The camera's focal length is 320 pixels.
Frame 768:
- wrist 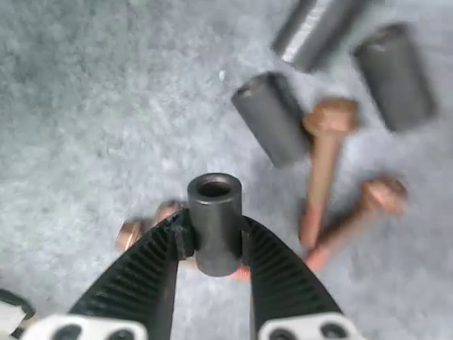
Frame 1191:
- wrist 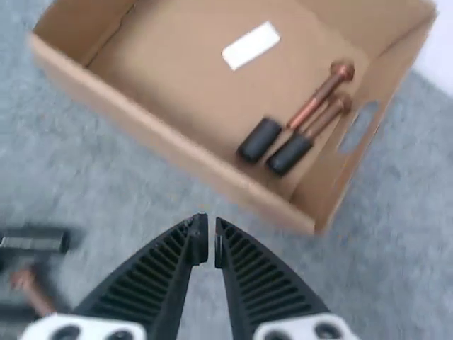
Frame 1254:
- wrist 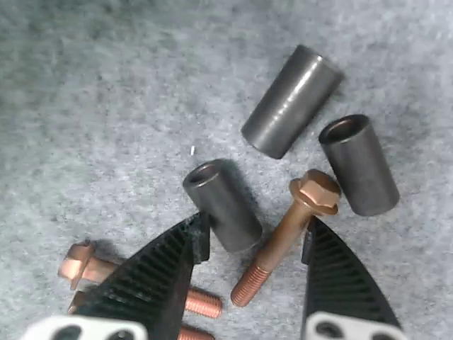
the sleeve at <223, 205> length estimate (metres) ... 0.038
